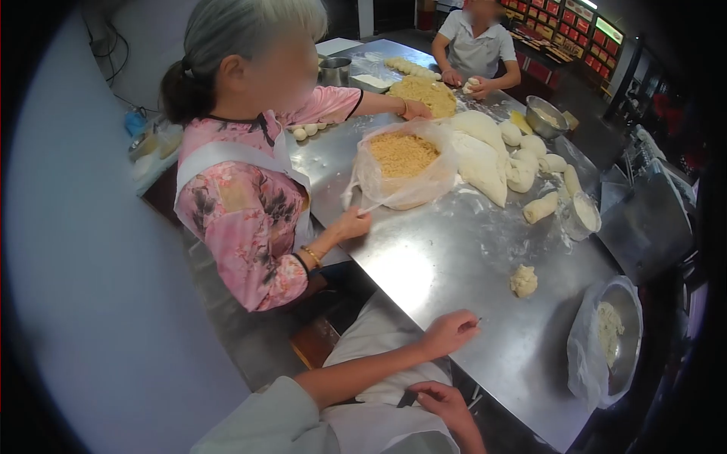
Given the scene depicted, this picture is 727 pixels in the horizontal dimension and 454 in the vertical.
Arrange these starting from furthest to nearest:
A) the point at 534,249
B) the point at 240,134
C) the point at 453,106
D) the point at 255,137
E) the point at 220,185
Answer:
the point at 453,106
the point at 534,249
the point at 255,137
the point at 240,134
the point at 220,185

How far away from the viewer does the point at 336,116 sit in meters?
0.588

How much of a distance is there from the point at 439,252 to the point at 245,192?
0.452 meters

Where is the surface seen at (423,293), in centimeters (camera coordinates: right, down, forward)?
(14.6, 16.6, 50.2)

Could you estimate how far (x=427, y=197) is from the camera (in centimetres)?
58.7

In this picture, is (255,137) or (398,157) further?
(398,157)

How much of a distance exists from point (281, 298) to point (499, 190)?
2.098 feet

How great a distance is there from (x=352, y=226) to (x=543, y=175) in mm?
763

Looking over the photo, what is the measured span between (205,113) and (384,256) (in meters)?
0.479

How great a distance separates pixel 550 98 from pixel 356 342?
3149 mm

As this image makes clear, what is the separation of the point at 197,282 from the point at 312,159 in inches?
55.79

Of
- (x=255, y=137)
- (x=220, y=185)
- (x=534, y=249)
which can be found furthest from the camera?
(x=534, y=249)

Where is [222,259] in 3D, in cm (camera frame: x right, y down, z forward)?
(-21.8, 6.1, 32.0)

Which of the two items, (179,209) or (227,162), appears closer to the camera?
(227,162)

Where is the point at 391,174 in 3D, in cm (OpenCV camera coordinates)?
(8.8, -12.8, 62.6)

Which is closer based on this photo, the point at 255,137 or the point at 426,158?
the point at 255,137

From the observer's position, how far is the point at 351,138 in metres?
0.752

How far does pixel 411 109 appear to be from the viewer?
62.2 centimetres

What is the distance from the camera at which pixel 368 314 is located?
623 mm

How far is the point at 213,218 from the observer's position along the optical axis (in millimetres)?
282

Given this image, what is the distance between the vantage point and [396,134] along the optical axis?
722mm

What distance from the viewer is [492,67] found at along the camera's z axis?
109.1 centimetres

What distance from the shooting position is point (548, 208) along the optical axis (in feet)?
1.844
